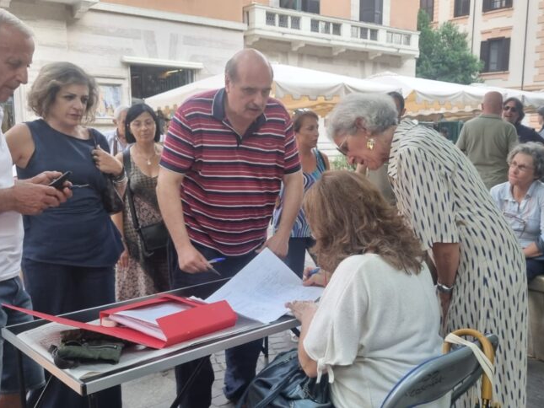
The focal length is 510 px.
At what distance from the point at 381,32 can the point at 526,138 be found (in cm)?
1418

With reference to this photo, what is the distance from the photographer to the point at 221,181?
2.29 m

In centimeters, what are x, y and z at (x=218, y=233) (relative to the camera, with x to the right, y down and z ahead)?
(-24, 13, 232)

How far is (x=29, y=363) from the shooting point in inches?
78.2

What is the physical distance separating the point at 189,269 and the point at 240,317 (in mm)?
464

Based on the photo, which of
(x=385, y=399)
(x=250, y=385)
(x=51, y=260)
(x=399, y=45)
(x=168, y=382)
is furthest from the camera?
(x=399, y=45)

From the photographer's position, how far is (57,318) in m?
1.52

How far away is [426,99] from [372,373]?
7.60 metres

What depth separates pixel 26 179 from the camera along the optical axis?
6.57 ft

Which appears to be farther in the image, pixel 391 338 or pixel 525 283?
pixel 525 283

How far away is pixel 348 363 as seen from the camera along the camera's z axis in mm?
1393

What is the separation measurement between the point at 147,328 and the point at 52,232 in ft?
3.18

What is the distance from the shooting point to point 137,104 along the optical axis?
12.2 ft

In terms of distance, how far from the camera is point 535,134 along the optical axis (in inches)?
233

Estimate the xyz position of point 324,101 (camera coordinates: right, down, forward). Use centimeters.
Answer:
(85, -166, 821)

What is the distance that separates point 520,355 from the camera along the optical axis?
1.90 meters

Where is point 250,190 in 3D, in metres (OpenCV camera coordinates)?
(-0.09, -0.06, 2.32)

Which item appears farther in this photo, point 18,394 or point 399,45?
point 399,45

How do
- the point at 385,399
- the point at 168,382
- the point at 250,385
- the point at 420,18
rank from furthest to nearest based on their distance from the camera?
the point at 420,18 > the point at 168,382 > the point at 250,385 > the point at 385,399

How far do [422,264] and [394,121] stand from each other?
57cm

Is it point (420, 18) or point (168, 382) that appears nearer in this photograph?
point (168, 382)

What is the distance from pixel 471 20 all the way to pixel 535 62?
476 cm

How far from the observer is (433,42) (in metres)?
25.7
